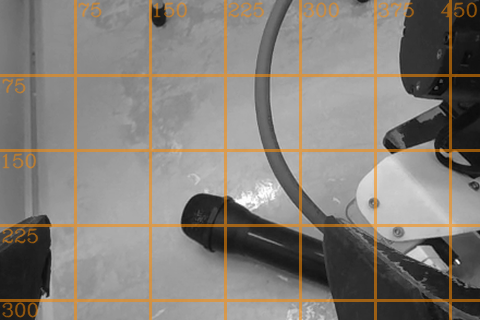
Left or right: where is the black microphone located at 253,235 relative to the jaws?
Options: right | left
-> right
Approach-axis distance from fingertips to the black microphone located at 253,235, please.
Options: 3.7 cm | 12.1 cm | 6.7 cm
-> 12.1 cm
